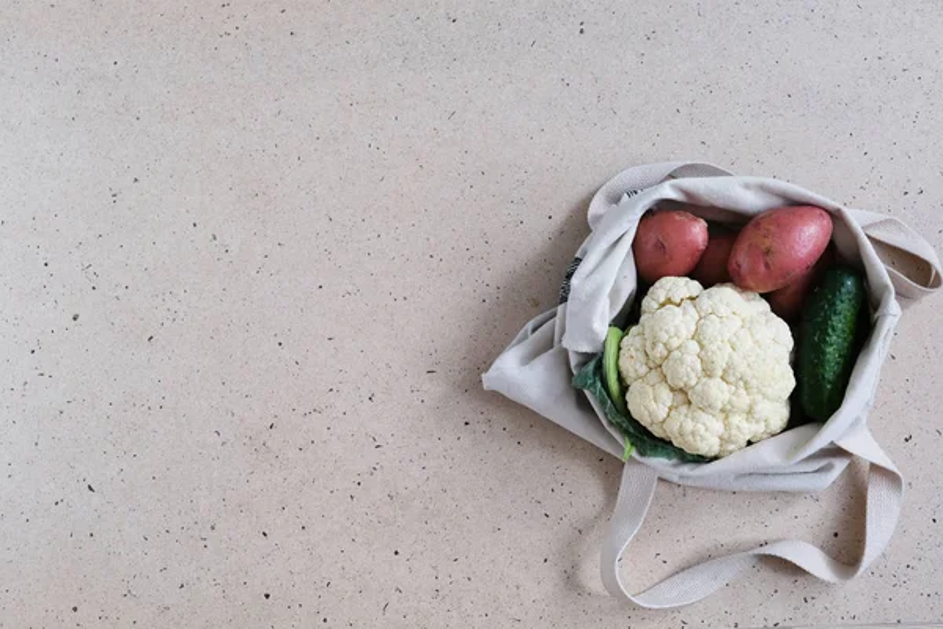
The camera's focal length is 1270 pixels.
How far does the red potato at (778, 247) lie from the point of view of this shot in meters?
approximately 1.050m

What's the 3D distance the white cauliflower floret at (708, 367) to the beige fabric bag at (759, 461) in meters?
approximately 0.097m

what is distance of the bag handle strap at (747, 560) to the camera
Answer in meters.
approximately 1.133m

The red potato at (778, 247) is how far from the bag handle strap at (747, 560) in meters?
approximately 0.287m

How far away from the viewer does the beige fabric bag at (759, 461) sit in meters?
approximately 1.073m

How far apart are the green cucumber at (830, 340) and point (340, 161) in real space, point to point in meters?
approximately 0.464m

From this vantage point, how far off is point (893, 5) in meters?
approximately 1.174m

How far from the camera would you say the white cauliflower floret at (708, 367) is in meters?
approximately 1.049m

